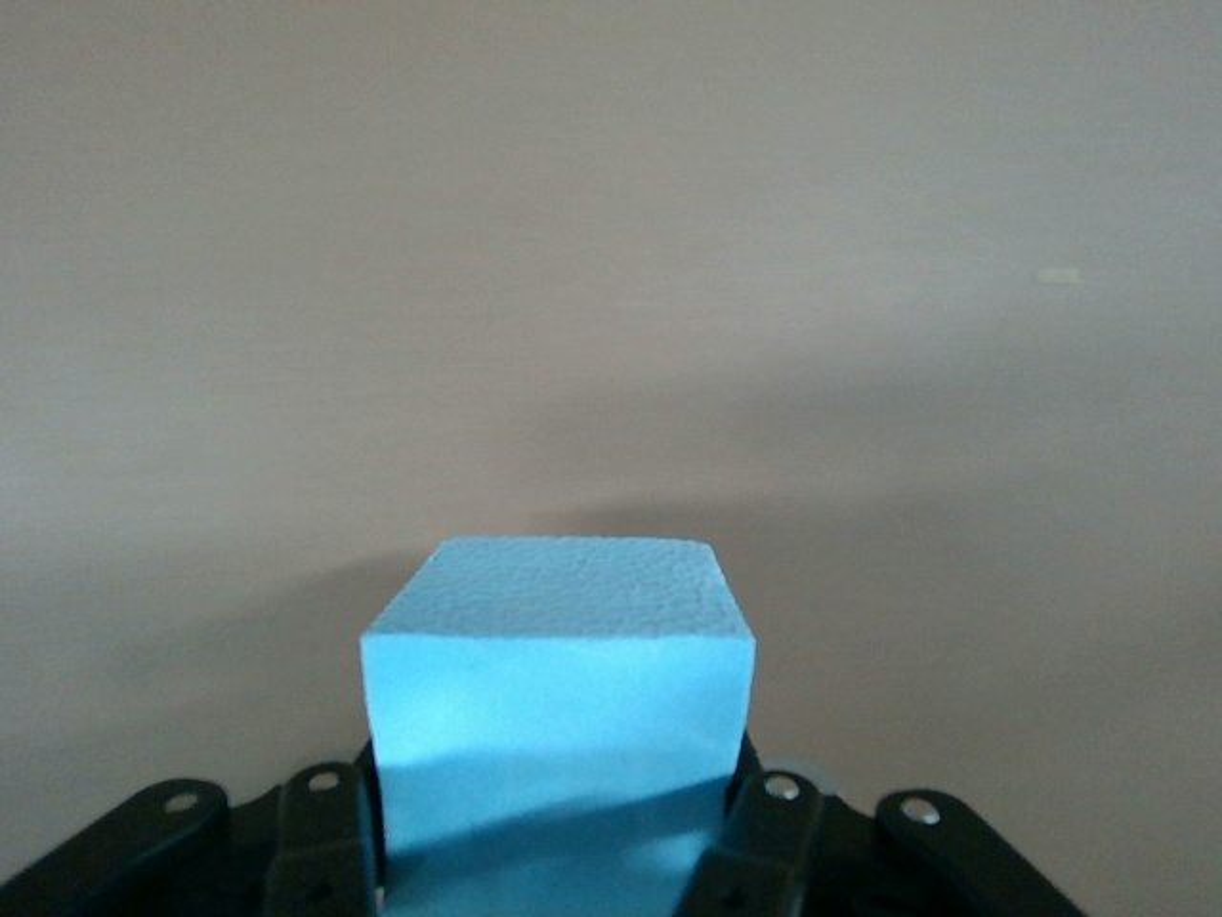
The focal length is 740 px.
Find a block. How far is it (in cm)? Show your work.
Position in the image: (558, 682)
Opposite edges: (371, 726), (743, 726)
Span in pixels = 743 - 371 = 372 px
Actual span ≈ 5.5 cm
Distance from the camera = focal length × actual span / span in pixels = 740 × 5.5 / 372 = 10.9 cm
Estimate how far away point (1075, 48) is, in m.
0.248
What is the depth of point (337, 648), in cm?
21.5
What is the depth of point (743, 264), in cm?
23.2
